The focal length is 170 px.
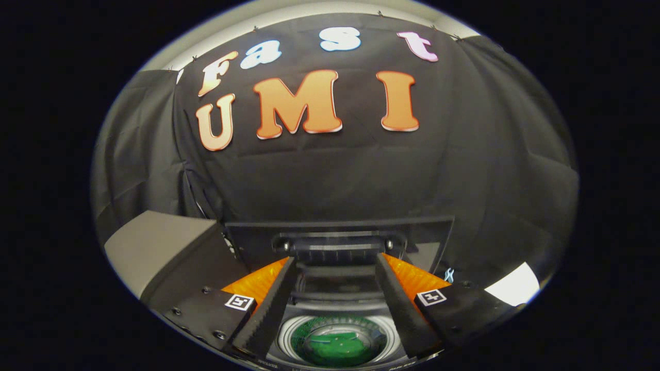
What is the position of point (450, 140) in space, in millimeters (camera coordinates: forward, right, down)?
(598, 538, -253)

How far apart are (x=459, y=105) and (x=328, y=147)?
70.8cm

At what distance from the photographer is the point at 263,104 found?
23.38 inches

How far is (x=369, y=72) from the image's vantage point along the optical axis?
20.88 inches

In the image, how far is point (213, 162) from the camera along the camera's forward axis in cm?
72.4

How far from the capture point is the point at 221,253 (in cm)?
24.7

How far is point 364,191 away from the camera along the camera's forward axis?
711 mm

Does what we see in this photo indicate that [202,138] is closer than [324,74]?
No

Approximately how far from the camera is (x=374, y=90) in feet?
1.842

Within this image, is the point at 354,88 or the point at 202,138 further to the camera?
the point at 202,138

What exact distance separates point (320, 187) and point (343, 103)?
41.8 cm

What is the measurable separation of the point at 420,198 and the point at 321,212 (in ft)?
1.548

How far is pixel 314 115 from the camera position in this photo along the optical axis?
0.611 metres

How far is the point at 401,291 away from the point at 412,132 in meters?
0.698

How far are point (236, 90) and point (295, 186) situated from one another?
0.646 meters

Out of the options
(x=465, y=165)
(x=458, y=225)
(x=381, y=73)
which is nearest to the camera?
(x=381, y=73)

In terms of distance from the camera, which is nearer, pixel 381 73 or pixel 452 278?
pixel 381 73

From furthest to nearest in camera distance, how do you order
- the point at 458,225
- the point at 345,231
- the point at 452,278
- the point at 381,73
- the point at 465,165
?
the point at 452,278, the point at 458,225, the point at 465,165, the point at 381,73, the point at 345,231

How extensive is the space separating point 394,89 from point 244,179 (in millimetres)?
850

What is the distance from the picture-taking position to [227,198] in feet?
2.691

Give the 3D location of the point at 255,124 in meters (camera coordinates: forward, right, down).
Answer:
(0.630, -0.354, -0.329)

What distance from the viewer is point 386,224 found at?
22.3cm

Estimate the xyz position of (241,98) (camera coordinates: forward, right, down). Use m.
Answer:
(0.581, -0.448, -0.497)
